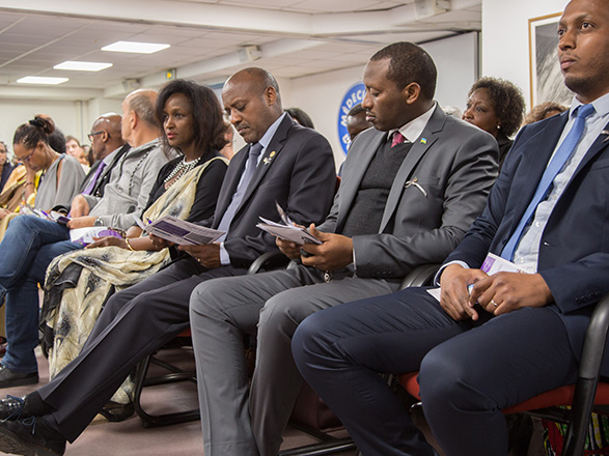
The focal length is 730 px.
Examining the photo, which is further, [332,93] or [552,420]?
[332,93]

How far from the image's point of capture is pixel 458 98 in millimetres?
10255

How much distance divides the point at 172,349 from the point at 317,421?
201cm

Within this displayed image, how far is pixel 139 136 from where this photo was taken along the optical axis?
398 centimetres

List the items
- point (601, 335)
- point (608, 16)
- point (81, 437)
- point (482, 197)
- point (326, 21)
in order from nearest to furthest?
point (601, 335)
point (608, 16)
point (482, 197)
point (81, 437)
point (326, 21)

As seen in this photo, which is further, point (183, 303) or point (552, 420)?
point (183, 303)

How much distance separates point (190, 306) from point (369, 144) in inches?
32.5

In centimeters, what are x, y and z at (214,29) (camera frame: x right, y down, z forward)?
(-122, -269, 994)

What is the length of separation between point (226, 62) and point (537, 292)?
1166cm

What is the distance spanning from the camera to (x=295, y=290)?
2117 mm

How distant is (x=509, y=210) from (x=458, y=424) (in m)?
0.69

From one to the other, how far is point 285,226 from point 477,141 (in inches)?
26.0

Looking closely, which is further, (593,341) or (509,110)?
(509,110)

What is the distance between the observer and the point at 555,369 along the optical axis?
154cm

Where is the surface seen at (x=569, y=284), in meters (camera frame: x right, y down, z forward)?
(0.57, 0.12, 1.58)

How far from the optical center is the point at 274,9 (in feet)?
32.7

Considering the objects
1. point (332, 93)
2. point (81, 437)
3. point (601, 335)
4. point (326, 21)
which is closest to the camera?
point (601, 335)

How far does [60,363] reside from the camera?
302 centimetres

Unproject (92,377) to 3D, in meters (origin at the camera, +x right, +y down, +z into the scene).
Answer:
(-0.68, 0.48, 2.34)

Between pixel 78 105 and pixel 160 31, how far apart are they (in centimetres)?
801

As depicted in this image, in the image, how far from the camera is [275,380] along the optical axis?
6.63 feet

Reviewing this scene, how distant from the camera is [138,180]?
387cm

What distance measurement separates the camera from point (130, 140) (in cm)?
403
